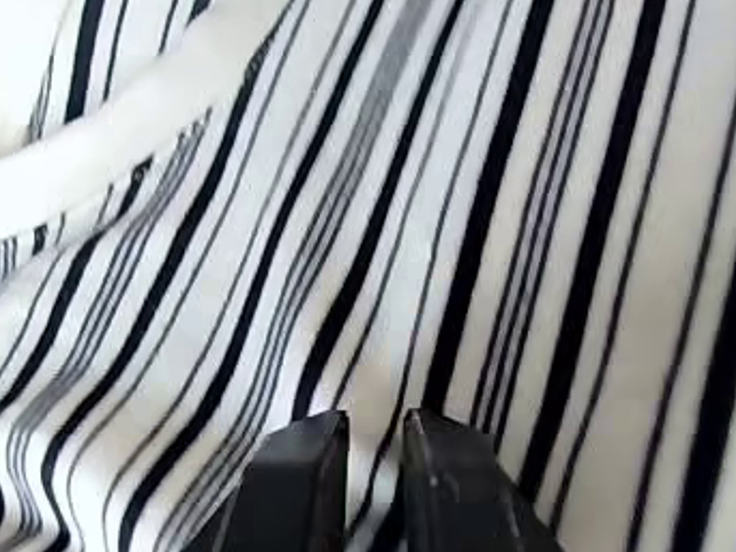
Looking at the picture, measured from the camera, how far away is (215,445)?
114 millimetres

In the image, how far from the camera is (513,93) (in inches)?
4.63

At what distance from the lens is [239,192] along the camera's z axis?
136mm

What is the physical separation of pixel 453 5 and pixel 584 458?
0.09m

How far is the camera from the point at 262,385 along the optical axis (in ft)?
0.38

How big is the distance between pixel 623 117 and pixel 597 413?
4.7 centimetres

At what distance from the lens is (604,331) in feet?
0.31

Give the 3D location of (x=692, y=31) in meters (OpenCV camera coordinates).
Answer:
(0.049, -0.036, 0.106)

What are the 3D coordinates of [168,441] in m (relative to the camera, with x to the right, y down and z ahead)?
(-0.037, 0.030, 0.118)

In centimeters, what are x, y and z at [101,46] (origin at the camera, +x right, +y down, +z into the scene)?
(-5.9, -5.0, 16.2)

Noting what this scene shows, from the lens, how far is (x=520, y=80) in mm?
118

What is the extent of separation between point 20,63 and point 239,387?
0.322 ft

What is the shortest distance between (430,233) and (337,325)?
0.02 m

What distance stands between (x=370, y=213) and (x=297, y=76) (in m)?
0.04

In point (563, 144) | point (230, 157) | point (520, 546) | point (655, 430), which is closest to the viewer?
point (520, 546)

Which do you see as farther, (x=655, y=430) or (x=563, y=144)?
(x=563, y=144)

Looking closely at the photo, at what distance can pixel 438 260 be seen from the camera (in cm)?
11.1

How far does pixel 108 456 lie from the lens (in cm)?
11.8

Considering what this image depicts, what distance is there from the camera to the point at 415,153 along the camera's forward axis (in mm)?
123

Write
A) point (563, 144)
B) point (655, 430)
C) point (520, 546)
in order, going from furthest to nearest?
point (563, 144) → point (655, 430) → point (520, 546)

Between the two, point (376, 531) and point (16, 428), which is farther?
point (16, 428)

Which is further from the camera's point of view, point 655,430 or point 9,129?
point 9,129

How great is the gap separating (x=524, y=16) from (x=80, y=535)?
0.12m
